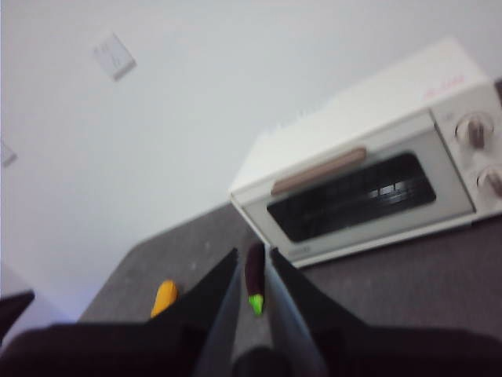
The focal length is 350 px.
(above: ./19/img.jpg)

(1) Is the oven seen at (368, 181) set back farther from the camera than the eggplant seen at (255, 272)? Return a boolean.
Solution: False
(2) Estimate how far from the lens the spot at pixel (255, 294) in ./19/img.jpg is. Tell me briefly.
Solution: Close to 59.8 cm.
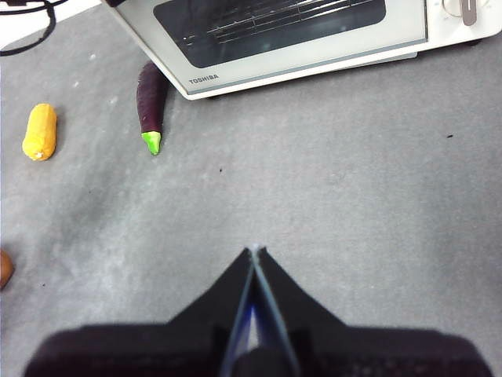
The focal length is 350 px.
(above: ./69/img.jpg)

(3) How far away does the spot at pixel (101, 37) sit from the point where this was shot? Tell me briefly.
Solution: Estimated at 72.6 cm.
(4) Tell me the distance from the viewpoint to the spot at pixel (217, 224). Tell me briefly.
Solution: 39.3 cm.
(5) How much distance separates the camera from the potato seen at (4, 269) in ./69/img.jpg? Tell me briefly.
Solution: About 47.1 cm from the camera.
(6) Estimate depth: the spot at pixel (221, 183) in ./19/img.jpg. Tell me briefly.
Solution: I'd estimate 102.5 cm.
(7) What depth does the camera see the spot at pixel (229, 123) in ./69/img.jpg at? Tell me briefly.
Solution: The camera is 45.9 cm from the spot at pixel (229, 123) in ./69/img.jpg.
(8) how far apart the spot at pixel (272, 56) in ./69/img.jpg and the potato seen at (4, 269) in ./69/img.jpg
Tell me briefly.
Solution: The distance is about 44.2 cm.
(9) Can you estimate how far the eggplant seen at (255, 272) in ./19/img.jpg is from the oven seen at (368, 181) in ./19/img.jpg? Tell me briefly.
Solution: 28.0 cm or so.
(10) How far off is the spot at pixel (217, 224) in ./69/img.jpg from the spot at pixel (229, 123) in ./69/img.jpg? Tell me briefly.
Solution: My estimate is 14.0 cm.
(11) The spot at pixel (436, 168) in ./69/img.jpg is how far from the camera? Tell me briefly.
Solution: Roughly 32.3 cm.
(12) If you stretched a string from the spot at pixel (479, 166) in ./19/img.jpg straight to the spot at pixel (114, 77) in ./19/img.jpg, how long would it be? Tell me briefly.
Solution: Somewhere around 84.3 cm.
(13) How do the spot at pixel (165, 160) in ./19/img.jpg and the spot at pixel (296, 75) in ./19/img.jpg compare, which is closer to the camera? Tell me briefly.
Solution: The spot at pixel (296, 75) in ./19/img.jpg is in front.
